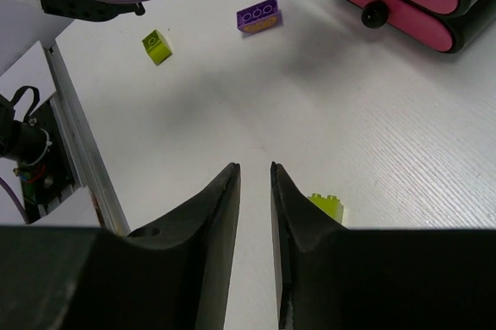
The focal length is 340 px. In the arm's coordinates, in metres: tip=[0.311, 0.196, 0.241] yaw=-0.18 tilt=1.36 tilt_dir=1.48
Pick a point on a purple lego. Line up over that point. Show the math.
Purple lego: pixel (263, 16)
Where the gripper would land: (347, 242)
Gap right in the picture: about -0.086 m
Gap up in the picture: about 0.306 m
Picture right, in the arm's axes = (cos(yaw), sin(yaw)) = (cos(-0.18), sin(-0.18)) = (0.984, -0.179)
Picture up, in the arm's axes = (-sin(yaw), cos(yaw)) = (0.179, 0.984)
Move = gap right * picture right + gap up * picture up = -0.086 * (0.984, -0.179) + 0.306 * (0.179, 0.984) = (-0.030, 0.316) m
Target = tip + move = (0.311, 0.196) + (-0.030, 0.316) = (0.281, 0.512) m
Length of the move = sqrt((-0.030)^2 + 0.316^2) = 0.317 m
Lined up to begin with (within 0.02 m)? 0.317 >= 0.02, so no
